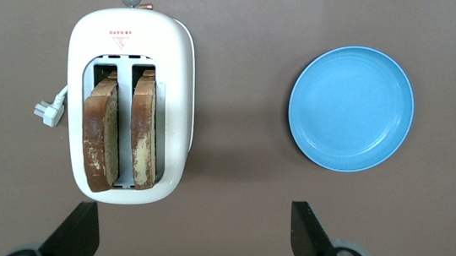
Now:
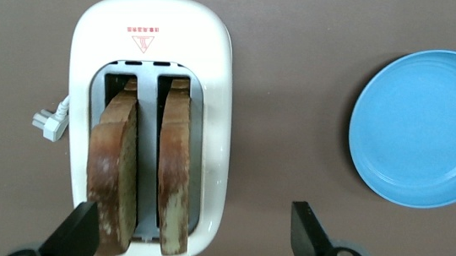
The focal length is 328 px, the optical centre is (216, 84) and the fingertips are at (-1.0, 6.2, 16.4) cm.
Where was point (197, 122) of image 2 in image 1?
[160, 98]
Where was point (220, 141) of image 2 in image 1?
[178, 112]
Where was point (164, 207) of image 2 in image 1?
[134, 149]
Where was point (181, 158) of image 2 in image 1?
[145, 116]
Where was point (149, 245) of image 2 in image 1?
[128, 190]
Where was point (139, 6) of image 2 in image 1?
[118, 16]
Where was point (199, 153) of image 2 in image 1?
[162, 120]
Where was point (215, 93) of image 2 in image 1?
[173, 77]
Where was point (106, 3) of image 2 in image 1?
[94, 15]
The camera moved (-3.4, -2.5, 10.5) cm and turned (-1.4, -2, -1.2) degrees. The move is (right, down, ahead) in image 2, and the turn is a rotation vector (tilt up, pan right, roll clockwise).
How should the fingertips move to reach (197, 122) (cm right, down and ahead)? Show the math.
In image 1: (160, 98)
Lens distortion: small
Without the rotation = (160, 98) rotated by (1.4, 2, 1.2) degrees = (172, 89)
Shift in y = 89 - 122 = -33 px
Pixels from centre = 89 - 84 = 5 px
Depth = (focal length * move down - pixels from centre * move ahead) / shift = (328 * (-2.5) - 5 * 10.5) / (-33) = (-820 - 52.5) / (-33) = -872.5 / (-33) = 26.4 cm
Right of the camera = (x - centre x) * depth / focal length = (197 - 216) * 26.4 / 328 = -1.5 cm
Down from the camera = (y - centre y) * depth / focal length = (122 - 84) * 26.4 / 328 = 3.1 cm
Offset = (right, down, depth) - fingertips = (-1.5, 3.1, 26.4) - (-1.0, 6.2, 16.4) = (-0.5, -3.1, 10.0) cm
Would closing now pinch that exact spot? no
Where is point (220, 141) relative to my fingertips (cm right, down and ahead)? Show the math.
In image 1: (178, 112)
Lens distortion: small
Without the rotation = (178, 112) rotated by (1.4, 2, 1.2) degrees = (189, 103)
Shift in y = 103 - 141 = -38 px
Pixels from centre = 103 - 84 = 19 px
Depth = (focal length * move down - pixels from centre * move ahead) / shift = (328 * (-2.5) - 19 * 10.5) / (-38) = (-820 - 199.5) / (-38) = -1019.5 / (-38) = 26.8 cm
Right of the camera = (x - centre x) * depth / focal length = (220 - 216) * 26.8 / 328 = 0.3 cm
Down from the camera = (y - centre y) * depth / focal length = (141 - 84) * 26.8 / 328 = 4.7 cm
Offset = (right, down, depth) - fingertips = (0.3, 4.7, 26.8) - (-1.0, 6.2, 16.4) = (1.3, -1.5, 10.4) cm
Would closing now pinch that exact spot? no
